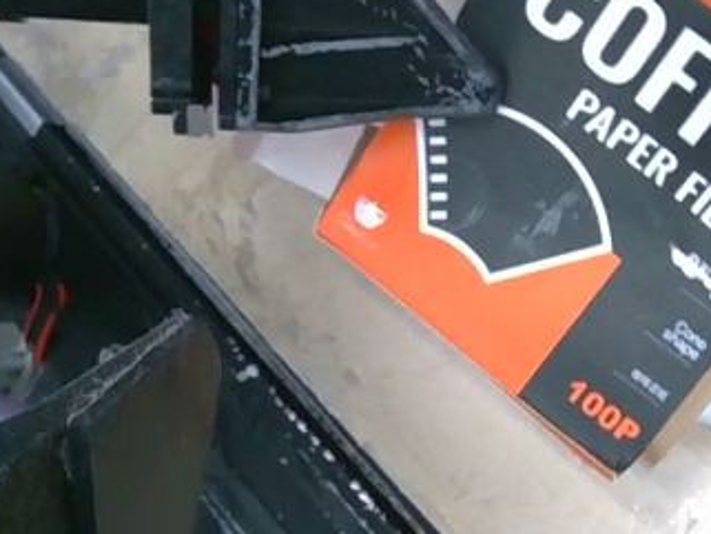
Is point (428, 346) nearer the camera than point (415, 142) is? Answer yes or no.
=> No
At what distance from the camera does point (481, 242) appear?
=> Maybe 0.319 m.
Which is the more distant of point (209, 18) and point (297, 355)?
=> It's point (297, 355).
